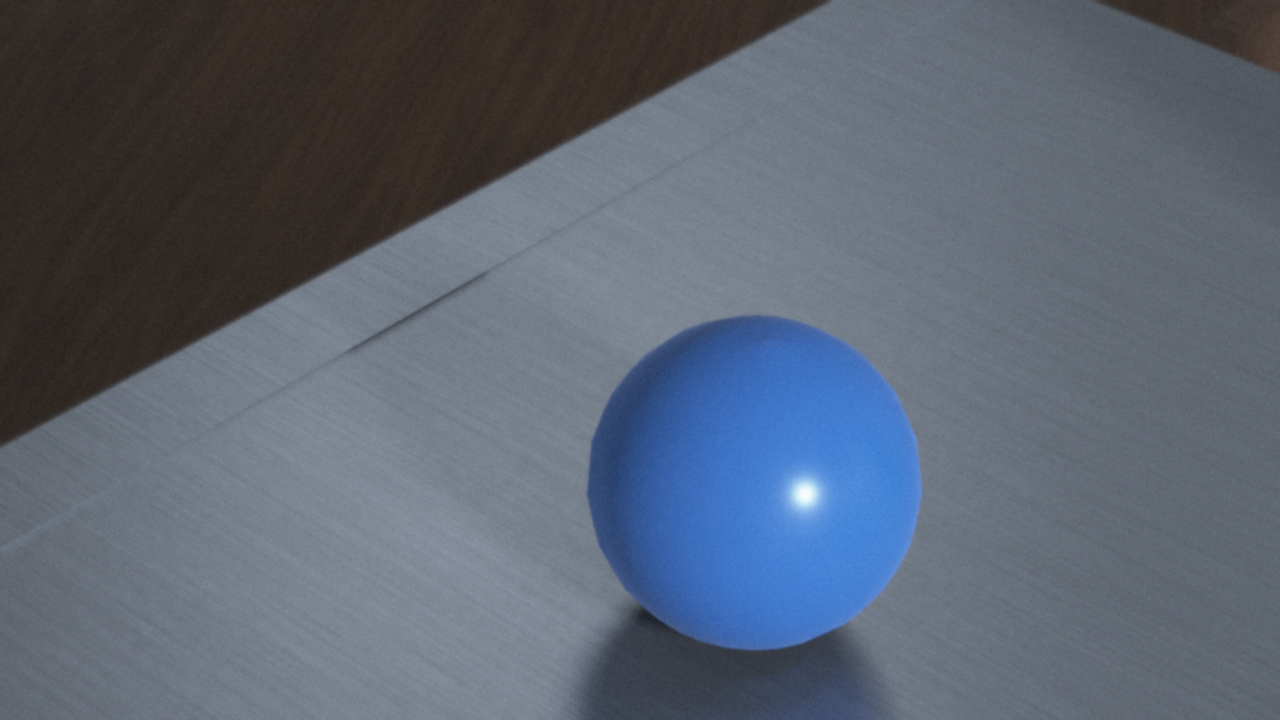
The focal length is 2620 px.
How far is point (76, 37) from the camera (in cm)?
297.9
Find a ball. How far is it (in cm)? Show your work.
Position in the image: (754, 482)
Edge pixels: (636, 364), (871, 599)
Size in the image = sqrt((871 - 636)**2 + (599 - 364)**2) = 332 px
Real size ~ 4.2 cm
Depth = focal length * real size / size in the image = 2620 * 4.2 / 332 = 33.1 cm
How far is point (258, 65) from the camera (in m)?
2.96
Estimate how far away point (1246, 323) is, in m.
0.42
